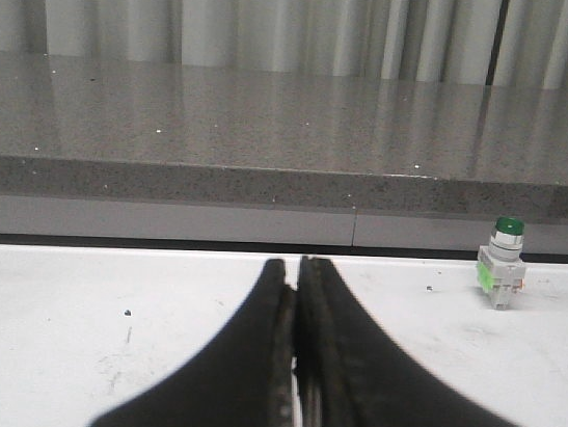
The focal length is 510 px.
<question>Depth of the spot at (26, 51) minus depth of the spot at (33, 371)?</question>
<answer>0.706 meters</answer>
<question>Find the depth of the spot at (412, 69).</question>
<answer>1.115 meters</answer>
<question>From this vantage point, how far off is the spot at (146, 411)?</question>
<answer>0.062 meters</answer>
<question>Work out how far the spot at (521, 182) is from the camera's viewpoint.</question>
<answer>0.516 meters</answer>
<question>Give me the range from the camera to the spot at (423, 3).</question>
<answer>1.055 meters</answer>
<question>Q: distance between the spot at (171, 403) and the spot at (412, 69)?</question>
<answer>1.146 meters</answer>
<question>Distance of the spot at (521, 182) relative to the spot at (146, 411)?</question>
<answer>0.526 meters</answer>
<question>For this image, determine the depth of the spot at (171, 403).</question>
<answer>0.064 meters</answer>
